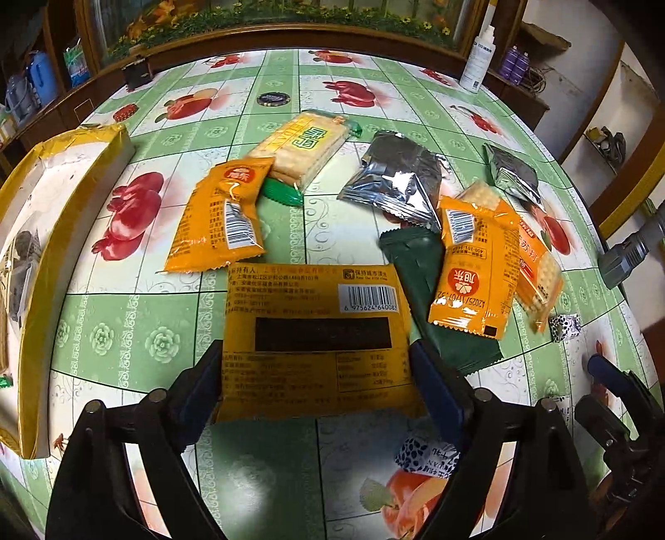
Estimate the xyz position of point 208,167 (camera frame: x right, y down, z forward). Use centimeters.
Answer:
(-8.9, -8.4, 17.8)

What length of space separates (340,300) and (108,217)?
192 millimetres

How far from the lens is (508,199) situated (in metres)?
0.197

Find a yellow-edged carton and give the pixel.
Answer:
(62, 208)

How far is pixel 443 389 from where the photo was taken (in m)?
0.074

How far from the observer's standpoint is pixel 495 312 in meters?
0.113

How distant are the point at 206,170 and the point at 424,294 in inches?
7.05

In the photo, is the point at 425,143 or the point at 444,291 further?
the point at 425,143

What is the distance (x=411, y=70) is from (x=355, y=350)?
20.46 inches

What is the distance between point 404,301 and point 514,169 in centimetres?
20.3

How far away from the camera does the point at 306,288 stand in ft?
0.374

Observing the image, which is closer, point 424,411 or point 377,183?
point 424,411

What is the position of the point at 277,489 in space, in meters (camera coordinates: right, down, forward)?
(-0.020, 0.102, 0.088)

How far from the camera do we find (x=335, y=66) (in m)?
0.319

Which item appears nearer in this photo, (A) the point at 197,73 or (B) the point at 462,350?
(B) the point at 462,350

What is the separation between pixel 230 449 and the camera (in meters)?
0.095

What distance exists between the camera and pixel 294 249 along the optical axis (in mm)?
148

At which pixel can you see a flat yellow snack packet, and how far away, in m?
(315,308), 0.110 m

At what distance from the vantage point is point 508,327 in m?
0.135
